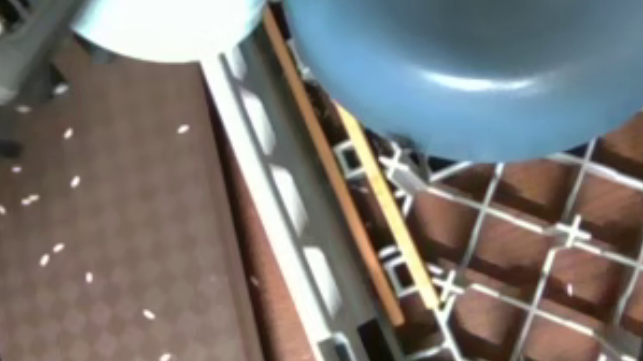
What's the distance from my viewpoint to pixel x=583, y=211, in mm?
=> That's 352 mm.
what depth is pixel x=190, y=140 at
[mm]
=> Roughly 413 mm.
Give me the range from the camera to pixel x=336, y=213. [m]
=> It's roughly 0.367 m from the lens.
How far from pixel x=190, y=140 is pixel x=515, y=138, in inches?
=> About 8.0 in, straight-line.
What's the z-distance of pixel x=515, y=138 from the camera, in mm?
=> Roughly 283 mm from the viewpoint.
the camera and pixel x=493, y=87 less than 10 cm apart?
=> No
